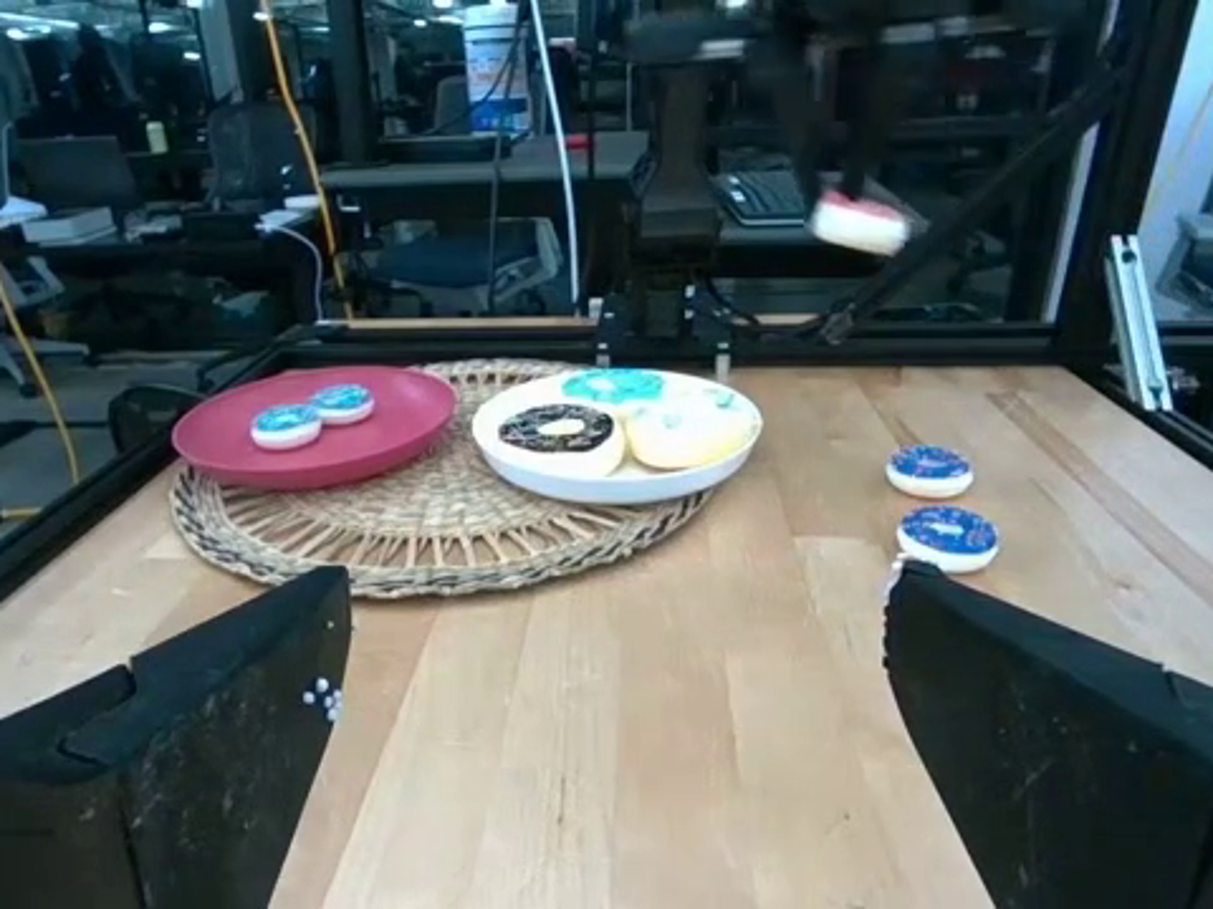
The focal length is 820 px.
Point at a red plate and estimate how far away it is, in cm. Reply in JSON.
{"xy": [357, 450], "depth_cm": 57.4}
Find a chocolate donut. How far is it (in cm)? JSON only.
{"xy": [521, 433], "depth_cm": 53.3}
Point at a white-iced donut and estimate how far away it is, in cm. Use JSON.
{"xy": [284, 427], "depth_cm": 58.0}
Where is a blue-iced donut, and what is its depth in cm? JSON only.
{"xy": [948, 539], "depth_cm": 43.4}
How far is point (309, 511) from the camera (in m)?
0.510
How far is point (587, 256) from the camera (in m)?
1.027
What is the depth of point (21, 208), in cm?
219.9
